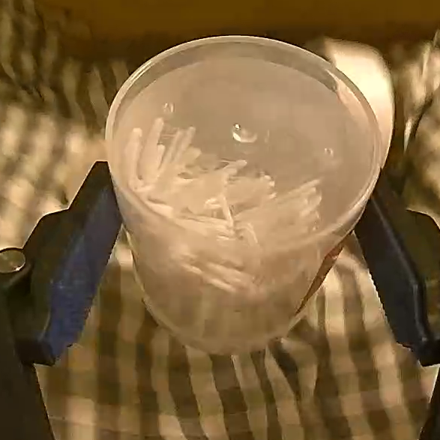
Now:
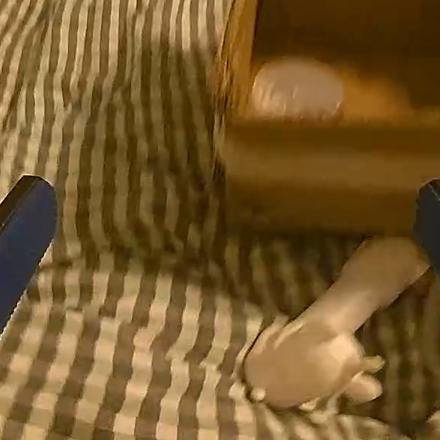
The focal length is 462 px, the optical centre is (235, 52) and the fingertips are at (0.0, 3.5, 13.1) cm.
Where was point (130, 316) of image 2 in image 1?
out of view
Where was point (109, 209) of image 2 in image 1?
out of view
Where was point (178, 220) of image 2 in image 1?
[12, 49]
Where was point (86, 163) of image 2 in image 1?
out of view
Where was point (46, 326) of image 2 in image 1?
out of view
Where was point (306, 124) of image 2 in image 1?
out of view
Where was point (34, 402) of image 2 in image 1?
out of view
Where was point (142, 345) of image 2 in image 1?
out of view
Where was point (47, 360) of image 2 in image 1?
out of view
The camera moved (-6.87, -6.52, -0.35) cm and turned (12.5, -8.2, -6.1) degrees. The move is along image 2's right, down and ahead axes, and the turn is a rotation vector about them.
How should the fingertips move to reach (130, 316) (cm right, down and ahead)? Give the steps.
Match in image 1: out of view, so can't triangulate
Depth by eye: about 21.6 cm
Right of the camera: about -5.7 cm
Down from the camera: about 14.3 cm
From the fingertips = (right, down, depth) - fingertips = (-5.7, 14.3, 21.6) - (0.0, 3.5, 13.1) = (-5.7, 10.8, 8.5) cm
Between the fingers? no
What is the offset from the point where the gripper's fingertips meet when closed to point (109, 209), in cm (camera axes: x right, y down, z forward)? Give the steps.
Match in image 1: out of view, so can't triangulate
Depth by eye: about 29.0 cm
Right of the camera: about -8.4 cm
Down from the camera: about 10.6 cm
From the fingertips = (right, down, depth) - fingertips = (-8.4, 10.6, 29.0) - (0.0, 3.5, 13.1) = (-8.4, 7.1, 15.9) cm
Between the fingers? no
